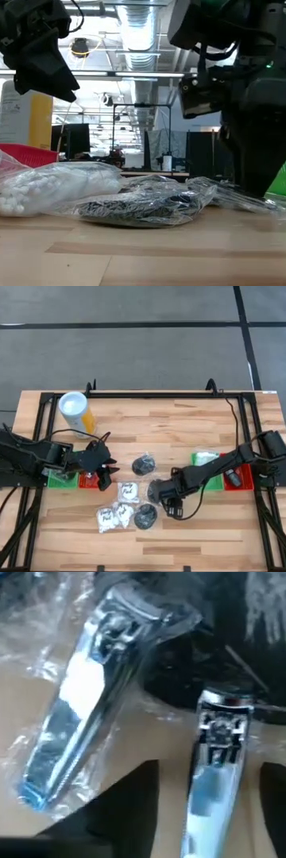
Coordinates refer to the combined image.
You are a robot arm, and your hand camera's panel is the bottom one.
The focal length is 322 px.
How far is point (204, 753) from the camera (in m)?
0.08
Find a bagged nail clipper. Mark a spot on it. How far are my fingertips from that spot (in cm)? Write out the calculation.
Where the fingertips would meet: at (210, 772), depth ≈ 10.9 cm
Bagged nail clipper: at (213, 770), depth ≈ 7.7 cm
Ahead = object depth - fingertip depth = 7.7 - 10.9 = -3.2 cm
Right of the fingertips ≈ -0.2 cm
Down from the fingertips ≈ -0.6 cm
Straight-line distance = √(ahead² + right² + down²) = √((-3.2)² + (-0.2)² + (-0.6)²) = 3.3 cm
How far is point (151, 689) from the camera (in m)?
0.08
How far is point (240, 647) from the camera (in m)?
0.07
